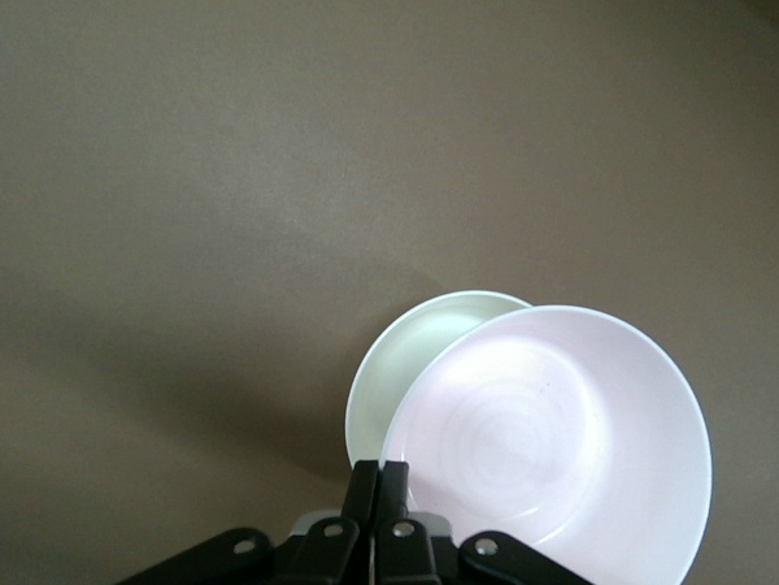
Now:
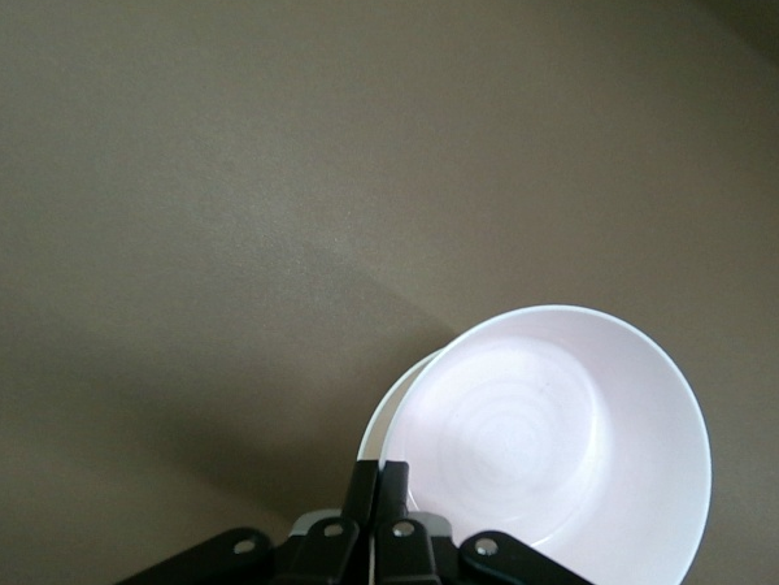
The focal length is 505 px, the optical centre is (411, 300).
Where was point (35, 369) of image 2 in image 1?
[57, 320]
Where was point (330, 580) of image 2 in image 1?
on the gripper
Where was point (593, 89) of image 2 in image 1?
[584, 52]
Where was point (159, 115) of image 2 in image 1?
[161, 80]
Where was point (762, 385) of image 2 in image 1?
[738, 342]
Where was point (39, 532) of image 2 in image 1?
[69, 463]
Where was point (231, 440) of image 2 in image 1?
[236, 385]
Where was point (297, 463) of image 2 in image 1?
[297, 407]
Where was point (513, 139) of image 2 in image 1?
[503, 103]
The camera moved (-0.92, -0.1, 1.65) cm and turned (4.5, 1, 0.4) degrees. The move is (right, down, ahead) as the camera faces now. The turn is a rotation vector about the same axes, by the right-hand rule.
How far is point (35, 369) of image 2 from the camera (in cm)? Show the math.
Match in image 1: (57, 320)
Lens distortion: small
Without the rotation = (57, 320) rotated by (-4.5, -1, -0.4) degrees = (42, 363)
Shift in x = 42 - 35 = 7 px, too small to triangulate
Depth by eye ≈ 21.1 cm
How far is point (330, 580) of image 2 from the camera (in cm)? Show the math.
Match in image 1: it moves with the camera, so can't triangulate
Depth by eye ≈ 9.3 cm
